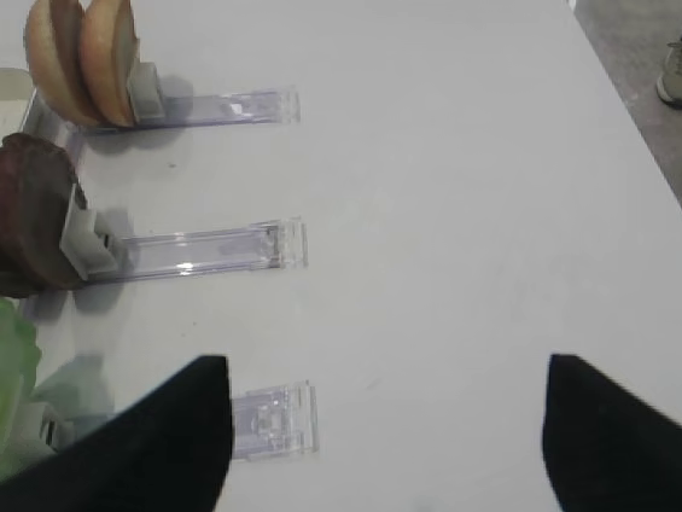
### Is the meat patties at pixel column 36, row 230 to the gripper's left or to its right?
left

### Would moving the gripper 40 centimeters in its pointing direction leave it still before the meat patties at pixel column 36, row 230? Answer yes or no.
no

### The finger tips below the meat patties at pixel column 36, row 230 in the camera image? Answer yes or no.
yes

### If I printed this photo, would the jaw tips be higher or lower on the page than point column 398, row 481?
higher

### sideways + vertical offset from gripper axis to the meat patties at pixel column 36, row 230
left by 17.1 centimeters, then down by 2.0 centimeters

